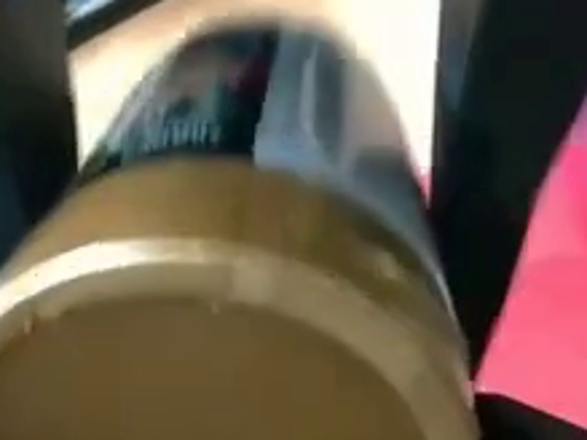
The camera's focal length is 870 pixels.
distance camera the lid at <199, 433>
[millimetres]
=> about 83 mm
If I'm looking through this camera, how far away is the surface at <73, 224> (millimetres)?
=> about 85 mm
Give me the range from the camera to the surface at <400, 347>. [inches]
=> about 3.1 in
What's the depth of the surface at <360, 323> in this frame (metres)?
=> about 0.078 m
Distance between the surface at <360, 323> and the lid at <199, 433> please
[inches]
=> about 0.8 in
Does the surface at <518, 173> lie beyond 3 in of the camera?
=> yes
